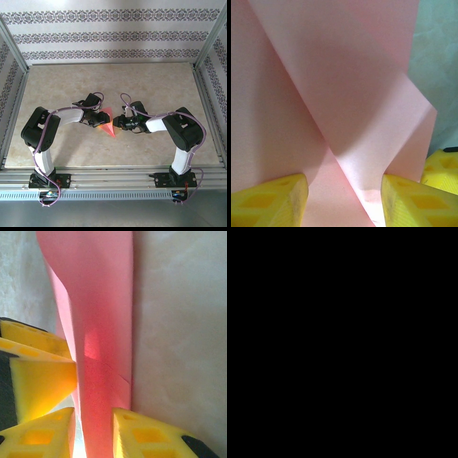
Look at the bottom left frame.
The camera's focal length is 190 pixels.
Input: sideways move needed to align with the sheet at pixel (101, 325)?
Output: Right by 5 millimetres.
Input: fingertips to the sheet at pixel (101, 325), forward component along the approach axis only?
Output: 36 millimetres.
